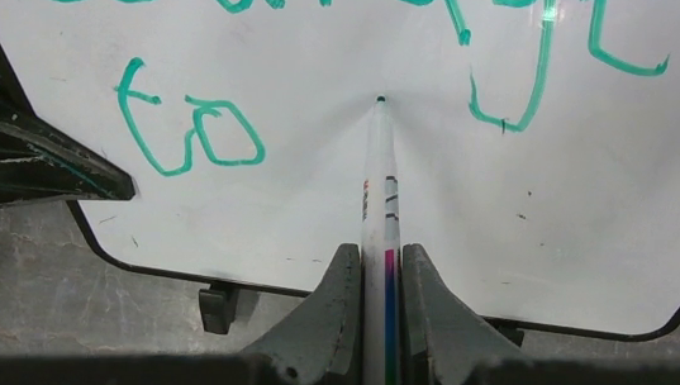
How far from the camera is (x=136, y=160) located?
23.9 cm

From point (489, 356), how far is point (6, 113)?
219 mm

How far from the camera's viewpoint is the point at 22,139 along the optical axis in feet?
0.758

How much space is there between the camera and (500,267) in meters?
0.245

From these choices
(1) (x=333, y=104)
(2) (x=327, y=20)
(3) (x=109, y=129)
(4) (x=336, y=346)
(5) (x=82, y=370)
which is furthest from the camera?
(3) (x=109, y=129)

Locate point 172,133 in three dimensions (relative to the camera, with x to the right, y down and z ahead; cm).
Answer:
(-6.6, -2.3, 22.5)

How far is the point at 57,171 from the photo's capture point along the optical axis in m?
0.242

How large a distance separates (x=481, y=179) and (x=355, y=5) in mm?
83

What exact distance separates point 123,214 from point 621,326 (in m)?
0.246

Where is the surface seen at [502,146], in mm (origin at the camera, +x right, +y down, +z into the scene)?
(60, -17, 197)

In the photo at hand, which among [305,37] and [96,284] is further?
[96,284]

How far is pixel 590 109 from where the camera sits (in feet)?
0.587

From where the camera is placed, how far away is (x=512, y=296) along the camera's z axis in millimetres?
258

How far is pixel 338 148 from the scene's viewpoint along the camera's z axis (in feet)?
0.702

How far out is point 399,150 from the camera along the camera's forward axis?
20.8cm

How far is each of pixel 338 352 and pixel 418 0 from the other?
0.121 metres

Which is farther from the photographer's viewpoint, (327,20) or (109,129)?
(109,129)

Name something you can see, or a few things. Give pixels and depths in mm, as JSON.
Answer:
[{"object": "whiteboard", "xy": [667, 177], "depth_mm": 191}, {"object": "marker", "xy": [377, 185], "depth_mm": 155}]
